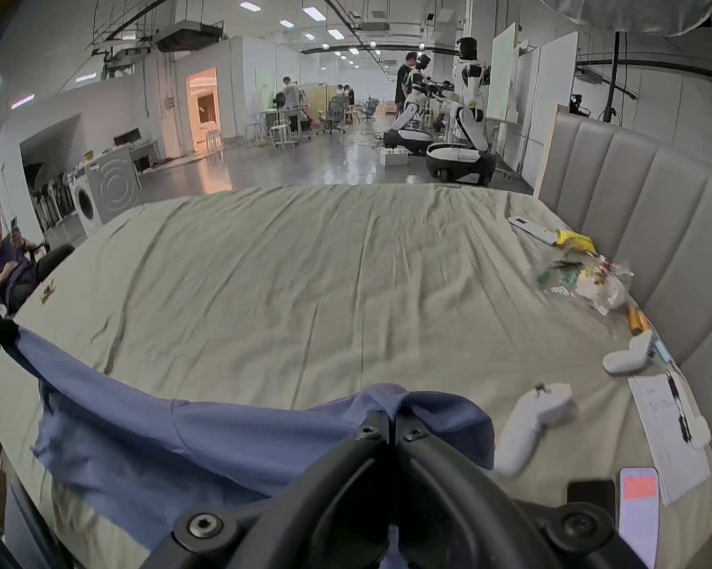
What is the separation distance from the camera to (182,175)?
167.30 inches

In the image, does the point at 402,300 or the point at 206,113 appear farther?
the point at 206,113

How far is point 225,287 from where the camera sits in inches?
18.83

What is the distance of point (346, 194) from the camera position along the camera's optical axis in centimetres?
84.6

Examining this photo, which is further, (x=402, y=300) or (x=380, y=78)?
(x=380, y=78)

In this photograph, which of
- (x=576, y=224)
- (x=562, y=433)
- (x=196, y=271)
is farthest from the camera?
(x=576, y=224)

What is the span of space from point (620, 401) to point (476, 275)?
1.094 ft

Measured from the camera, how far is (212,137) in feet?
17.998

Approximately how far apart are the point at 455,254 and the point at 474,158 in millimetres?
2382

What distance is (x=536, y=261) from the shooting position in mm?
496

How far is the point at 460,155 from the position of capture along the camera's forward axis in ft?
7.798

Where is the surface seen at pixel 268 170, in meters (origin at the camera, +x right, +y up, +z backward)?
(-1.287, 1.624, -3.548)

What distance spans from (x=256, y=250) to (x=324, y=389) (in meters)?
0.385

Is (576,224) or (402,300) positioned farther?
(576,224)

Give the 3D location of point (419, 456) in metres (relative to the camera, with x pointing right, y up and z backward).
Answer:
(0.018, -0.054, -0.071)

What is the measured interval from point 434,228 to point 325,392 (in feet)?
1.559

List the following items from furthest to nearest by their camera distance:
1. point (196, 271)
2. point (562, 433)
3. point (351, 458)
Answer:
point (196, 271), point (562, 433), point (351, 458)

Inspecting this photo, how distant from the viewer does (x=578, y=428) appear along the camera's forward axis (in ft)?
0.721

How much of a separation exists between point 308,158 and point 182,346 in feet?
13.303

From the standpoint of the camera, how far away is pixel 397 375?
1.046 feet

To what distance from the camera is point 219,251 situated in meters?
0.591

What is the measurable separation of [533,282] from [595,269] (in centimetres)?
14.4

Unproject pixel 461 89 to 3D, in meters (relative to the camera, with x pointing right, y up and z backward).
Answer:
(0.945, 1.934, -2.047)
